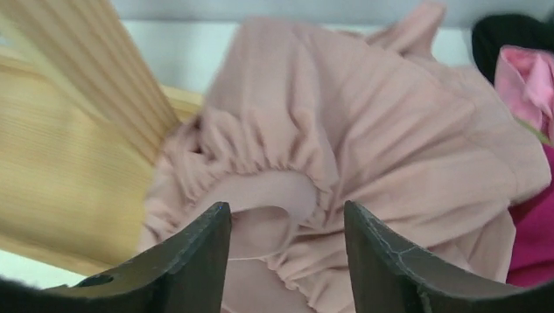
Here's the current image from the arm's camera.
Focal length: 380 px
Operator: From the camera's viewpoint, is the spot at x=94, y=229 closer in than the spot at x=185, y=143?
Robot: nope
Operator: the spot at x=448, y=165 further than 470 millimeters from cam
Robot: nope
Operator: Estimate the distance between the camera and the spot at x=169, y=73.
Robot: 549 millimeters
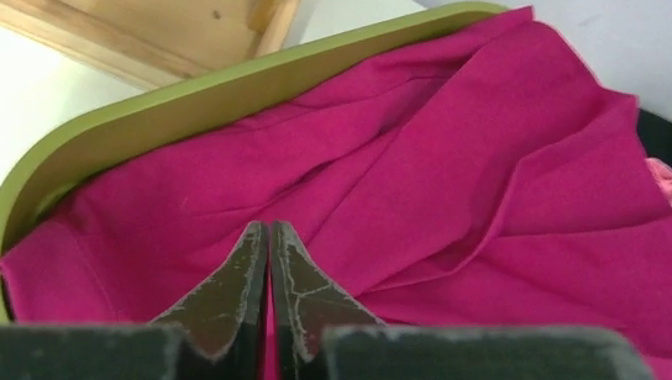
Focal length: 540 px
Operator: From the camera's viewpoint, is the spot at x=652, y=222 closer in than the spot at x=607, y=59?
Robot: yep
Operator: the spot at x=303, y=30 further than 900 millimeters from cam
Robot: nope
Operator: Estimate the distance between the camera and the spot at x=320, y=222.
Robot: 311 millimeters
